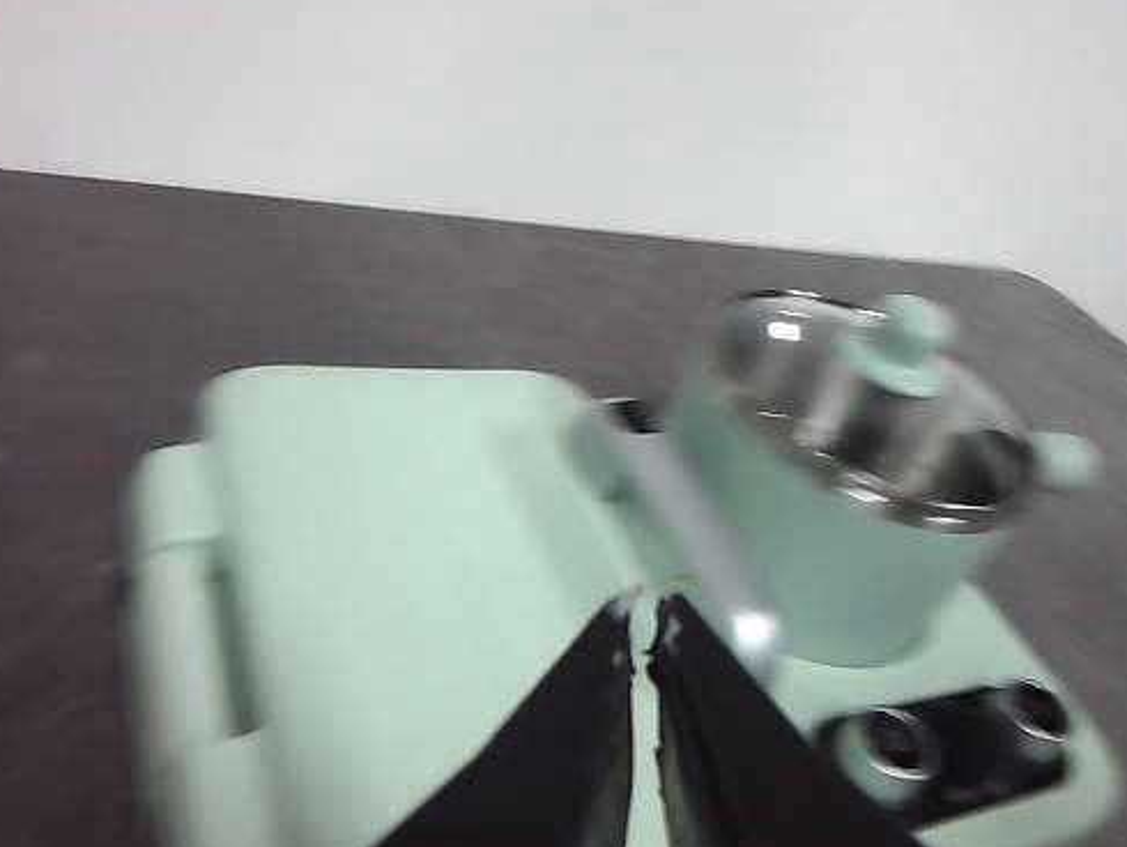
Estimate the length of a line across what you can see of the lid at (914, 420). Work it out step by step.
Actual span: about 15.1 cm
Edges: (753, 293), (1020, 504)
Span in pixels = sqrt((1020 - 753)^2 + (504 - 293)^2) = 340 px
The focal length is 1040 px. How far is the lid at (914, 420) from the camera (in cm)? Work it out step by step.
Depth = focal length * actual span / span in pixels = 1040 * 15.1 / 340 = 46.2 cm
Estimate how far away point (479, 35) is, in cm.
71.6
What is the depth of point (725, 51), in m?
0.81
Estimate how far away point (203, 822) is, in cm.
27.4
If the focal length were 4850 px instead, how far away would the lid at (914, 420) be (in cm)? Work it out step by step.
Depth = focal length * actual span / span in pixels = 4850 * 15.1 / 340 = 215.4 cm
